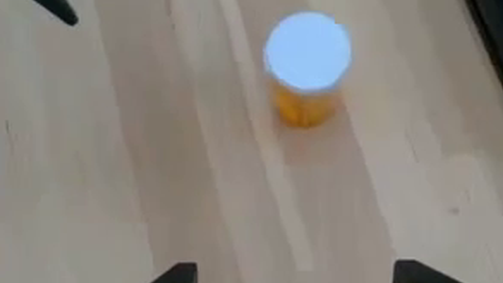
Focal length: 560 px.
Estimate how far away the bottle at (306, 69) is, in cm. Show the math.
True size ~ 4.3 cm
Opposite edges: (265, 69), (347, 69)
Size in pixels = 347 - 265 = 82 px
Distance from the camera = focal length * true size / size in pixels = 560 * 4.3 / 82 = 29.4 cm
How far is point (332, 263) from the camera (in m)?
0.33
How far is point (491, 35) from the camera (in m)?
0.35
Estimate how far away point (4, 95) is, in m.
0.37
